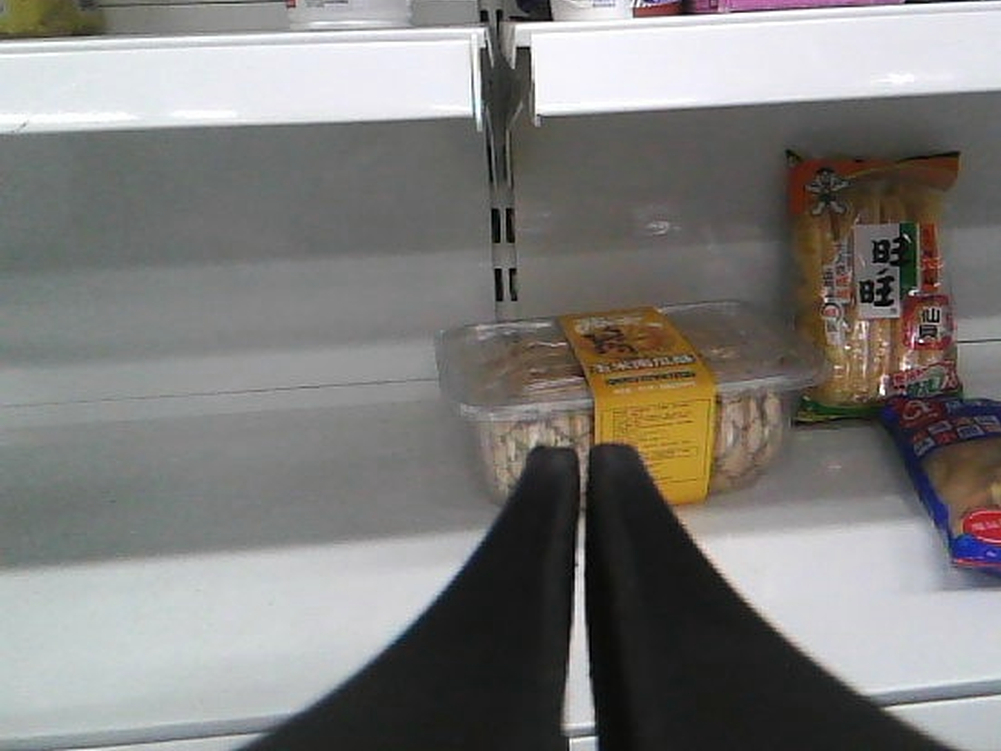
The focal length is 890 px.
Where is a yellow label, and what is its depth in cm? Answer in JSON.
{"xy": [650, 383], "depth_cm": 52.8}
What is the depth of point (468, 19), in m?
0.657
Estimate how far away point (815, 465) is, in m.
0.614
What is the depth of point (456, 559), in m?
0.524
